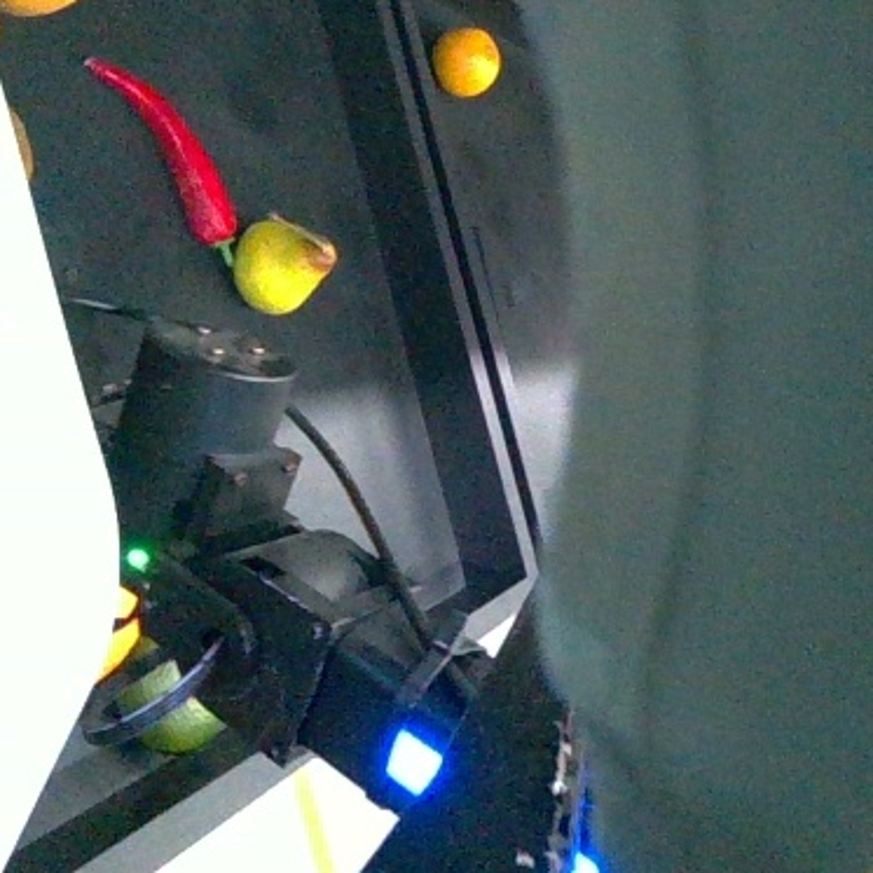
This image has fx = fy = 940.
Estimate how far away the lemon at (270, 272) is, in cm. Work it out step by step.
Real size ≈ 7.0 cm
Edges: (248, 300), (305, 229)
Size in the image = √((305 - 248)² + (300 - 229)²) = 91 px
Depth = focal length · real size / size in the image = 940 · 7.0 / 91 = 72.3 cm
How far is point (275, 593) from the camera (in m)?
0.330
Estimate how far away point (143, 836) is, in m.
0.464
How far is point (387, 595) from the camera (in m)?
0.367
